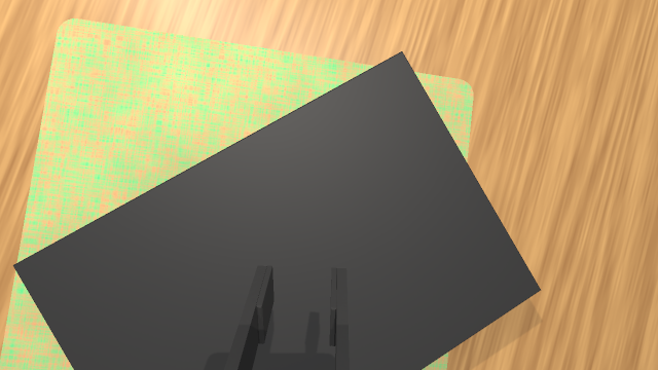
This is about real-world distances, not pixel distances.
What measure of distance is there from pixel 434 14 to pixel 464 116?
0.08m

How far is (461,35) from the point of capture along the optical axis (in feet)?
0.94

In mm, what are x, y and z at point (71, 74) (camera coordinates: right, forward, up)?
(-166, 257, 71)

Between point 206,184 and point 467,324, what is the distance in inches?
6.92

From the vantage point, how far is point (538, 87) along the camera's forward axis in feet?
0.95

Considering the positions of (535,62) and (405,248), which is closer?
(405,248)

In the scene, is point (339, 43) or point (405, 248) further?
point (339, 43)

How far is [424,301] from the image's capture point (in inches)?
9.38

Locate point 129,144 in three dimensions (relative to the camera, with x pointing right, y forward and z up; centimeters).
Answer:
(-12.9, 25.8, 2.6)

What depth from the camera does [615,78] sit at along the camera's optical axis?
0.30 metres

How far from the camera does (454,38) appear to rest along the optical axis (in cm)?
28.6

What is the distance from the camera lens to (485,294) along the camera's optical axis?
243 millimetres

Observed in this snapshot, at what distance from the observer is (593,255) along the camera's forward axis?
28.7cm

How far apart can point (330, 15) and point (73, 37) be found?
169 mm

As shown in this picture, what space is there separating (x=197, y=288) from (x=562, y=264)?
0.25m

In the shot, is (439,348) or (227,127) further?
(227,127)

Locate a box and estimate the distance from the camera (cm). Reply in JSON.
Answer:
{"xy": [301, 219], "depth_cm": 23.4}

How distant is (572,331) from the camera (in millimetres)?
282
